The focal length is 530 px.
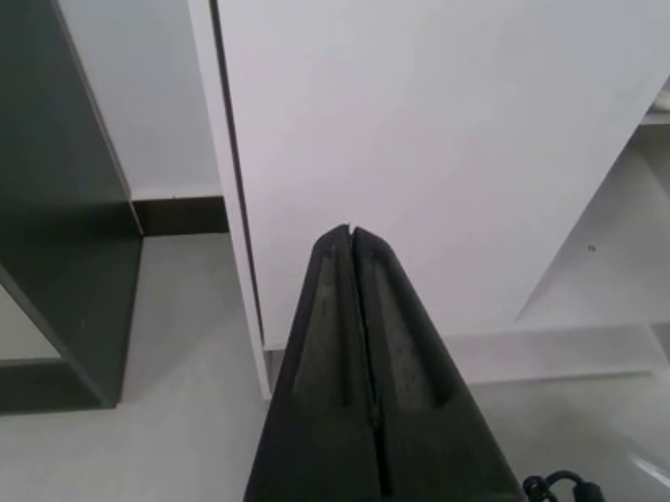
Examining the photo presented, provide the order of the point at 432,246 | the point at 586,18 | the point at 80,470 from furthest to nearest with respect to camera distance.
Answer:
the point at 80,470
the point at 432,246
the point at 586,18

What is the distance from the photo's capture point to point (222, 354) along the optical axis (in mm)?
515

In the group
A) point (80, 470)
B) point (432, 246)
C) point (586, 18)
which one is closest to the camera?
point (586, 18)

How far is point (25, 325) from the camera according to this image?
34.3 centimetres

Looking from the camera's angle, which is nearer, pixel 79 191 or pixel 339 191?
pixel 339 191

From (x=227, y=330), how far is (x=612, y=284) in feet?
1.149

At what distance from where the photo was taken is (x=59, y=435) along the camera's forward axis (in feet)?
1.500

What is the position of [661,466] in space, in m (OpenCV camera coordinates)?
(0.286, 0.190, 0.475)

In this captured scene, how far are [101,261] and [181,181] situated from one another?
0.412 ft

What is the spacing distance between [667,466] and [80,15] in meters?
0.611

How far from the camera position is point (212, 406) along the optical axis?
1.584 feet

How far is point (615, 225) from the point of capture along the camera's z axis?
484mm

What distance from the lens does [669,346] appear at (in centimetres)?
50.8

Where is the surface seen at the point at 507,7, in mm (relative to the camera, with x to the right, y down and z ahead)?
(63, -89, 201)

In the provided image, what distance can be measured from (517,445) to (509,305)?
6.52 inches

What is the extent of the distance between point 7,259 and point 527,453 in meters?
0.437

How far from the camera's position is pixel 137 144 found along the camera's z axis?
49.7 centimetres

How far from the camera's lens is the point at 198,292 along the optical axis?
557 mm

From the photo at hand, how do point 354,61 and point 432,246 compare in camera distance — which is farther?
point 432,246

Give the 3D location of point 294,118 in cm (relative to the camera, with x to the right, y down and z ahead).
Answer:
(-1.8, -5.7, 23.3)

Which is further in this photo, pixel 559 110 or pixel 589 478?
pixel 589 478

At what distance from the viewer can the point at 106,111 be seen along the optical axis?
0.465 meters

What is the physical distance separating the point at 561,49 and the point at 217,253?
1.445 feet
